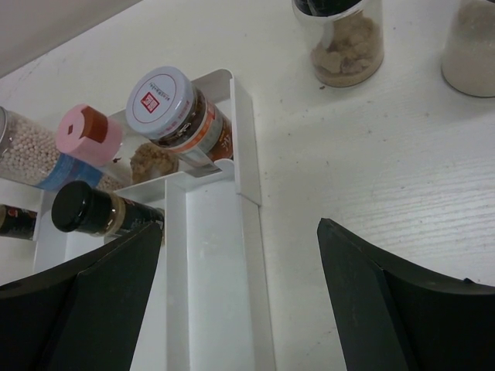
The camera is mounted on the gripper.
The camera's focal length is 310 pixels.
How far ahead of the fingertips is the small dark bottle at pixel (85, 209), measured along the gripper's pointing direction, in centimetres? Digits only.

5.2

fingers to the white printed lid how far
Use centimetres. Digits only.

14.1

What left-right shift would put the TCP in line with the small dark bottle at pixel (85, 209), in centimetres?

left: 11.6

